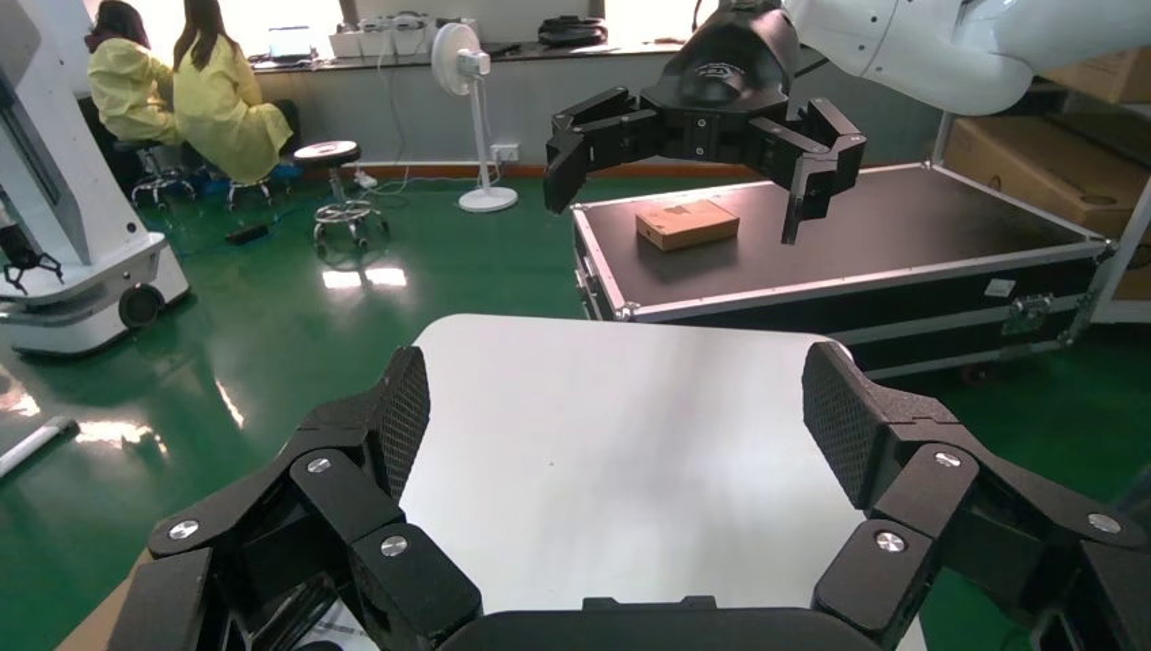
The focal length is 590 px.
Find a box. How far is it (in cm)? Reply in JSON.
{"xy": [677, 227], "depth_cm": 163.0}
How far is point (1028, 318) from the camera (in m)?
1.593
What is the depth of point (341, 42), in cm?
344.1
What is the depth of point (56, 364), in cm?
221.0
